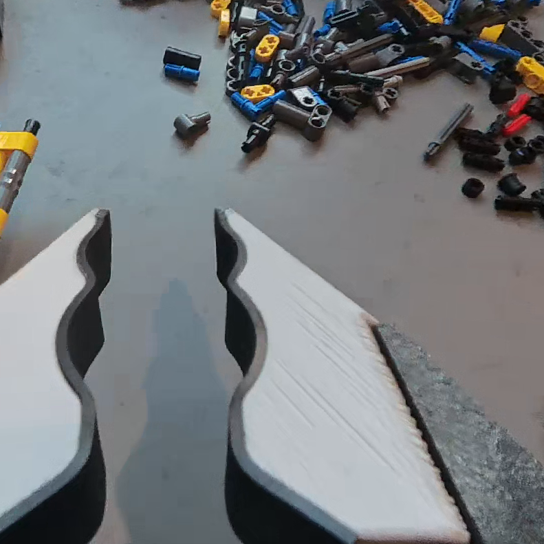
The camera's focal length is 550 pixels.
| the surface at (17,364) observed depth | 0.081 m. |
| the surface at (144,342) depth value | 0.180 m. |
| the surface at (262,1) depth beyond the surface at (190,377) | 0.109 m. |
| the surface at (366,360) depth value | 0.093 m. |
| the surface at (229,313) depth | 0.112 m. |
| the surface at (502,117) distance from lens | 0.273 m. |
